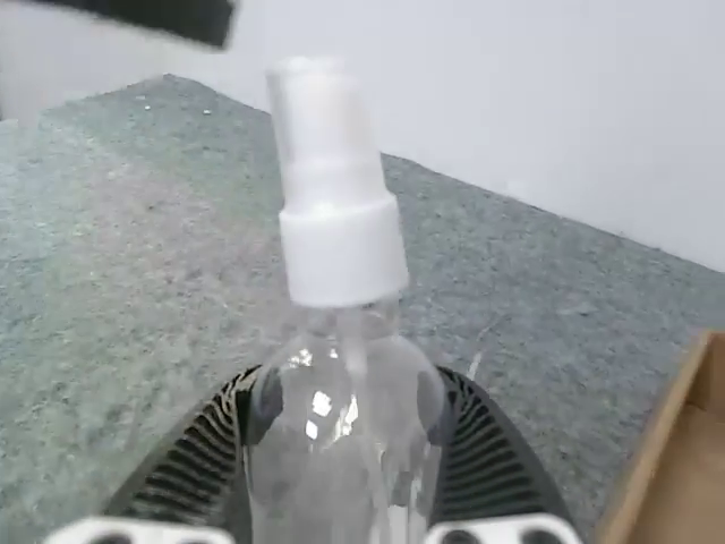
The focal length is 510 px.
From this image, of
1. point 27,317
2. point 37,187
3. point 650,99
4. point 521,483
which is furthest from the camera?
point 37,187

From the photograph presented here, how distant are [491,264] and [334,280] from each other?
12.60 inches

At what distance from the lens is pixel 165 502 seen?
0.247ft

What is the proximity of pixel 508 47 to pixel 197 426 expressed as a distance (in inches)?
16.12

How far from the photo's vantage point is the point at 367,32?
0.49 meters

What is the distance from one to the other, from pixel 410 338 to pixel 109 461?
0.17 meters

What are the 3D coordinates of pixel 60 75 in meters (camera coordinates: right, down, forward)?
(-0.552, -0.349, 0.902)

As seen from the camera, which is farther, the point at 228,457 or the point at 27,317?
the point at 27,317

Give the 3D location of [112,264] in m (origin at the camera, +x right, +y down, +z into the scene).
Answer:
(-0.186, -0.006, 0.366)

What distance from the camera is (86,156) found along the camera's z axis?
0.50m

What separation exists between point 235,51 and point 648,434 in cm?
58.4

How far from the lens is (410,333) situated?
32.1cm

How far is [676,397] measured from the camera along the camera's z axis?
225 mm

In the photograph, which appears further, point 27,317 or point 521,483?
point 27,317

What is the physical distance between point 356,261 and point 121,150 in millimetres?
512

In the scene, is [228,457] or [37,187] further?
[37,187]

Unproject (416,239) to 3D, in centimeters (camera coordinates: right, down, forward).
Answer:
(3.4, -2.7, 40.8)

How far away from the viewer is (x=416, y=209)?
0.44m

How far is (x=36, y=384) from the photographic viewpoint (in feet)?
0.91

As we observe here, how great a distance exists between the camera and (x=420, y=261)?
384 mm

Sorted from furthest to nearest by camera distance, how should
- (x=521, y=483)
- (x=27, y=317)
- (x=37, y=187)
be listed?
(x=37, y=187) > (x=27, y=317) > (x=521, y=483)

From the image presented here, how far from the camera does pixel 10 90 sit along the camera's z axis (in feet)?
3.50

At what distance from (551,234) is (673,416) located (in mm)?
229
